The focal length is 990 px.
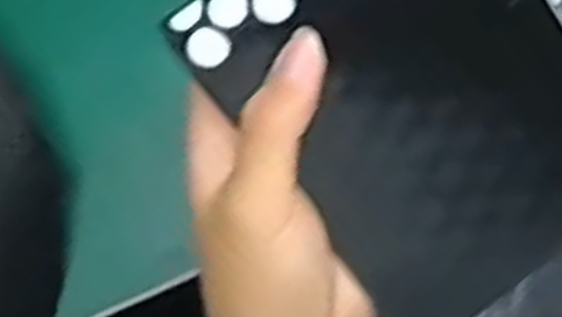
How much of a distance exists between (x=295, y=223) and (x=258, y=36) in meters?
0.056

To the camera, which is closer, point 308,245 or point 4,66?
point 308,245

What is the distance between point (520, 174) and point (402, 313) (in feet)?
0.190

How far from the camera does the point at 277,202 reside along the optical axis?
11.54 inches

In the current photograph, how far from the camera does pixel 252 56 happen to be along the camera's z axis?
295 millimetres

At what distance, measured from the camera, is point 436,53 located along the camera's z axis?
291 millimetres

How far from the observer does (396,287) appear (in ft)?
1.036

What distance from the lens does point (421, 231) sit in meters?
0.312

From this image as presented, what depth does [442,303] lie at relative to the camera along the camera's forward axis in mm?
316

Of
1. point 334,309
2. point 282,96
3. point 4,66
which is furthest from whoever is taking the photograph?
point 4,66

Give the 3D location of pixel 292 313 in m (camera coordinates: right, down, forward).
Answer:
(0.004, 0.047, 0.305)

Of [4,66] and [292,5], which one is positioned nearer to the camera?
[292,5]

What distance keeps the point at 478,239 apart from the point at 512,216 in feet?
0.042

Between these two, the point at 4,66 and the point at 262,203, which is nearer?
the point at 262,203

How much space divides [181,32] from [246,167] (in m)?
0.044

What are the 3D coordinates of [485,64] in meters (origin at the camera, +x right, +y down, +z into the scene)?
(0.061, -0.028, 0.292)

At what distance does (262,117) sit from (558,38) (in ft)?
0.303

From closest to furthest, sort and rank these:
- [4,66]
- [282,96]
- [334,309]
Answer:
[282,96] < [334,309] < [4,66]

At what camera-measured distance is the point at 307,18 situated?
0.285 meters

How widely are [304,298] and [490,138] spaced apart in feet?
0.245

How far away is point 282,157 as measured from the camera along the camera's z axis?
28.9cm

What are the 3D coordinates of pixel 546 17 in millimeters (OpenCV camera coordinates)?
(79, -42, 289)

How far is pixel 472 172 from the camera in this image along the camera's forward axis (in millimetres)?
306
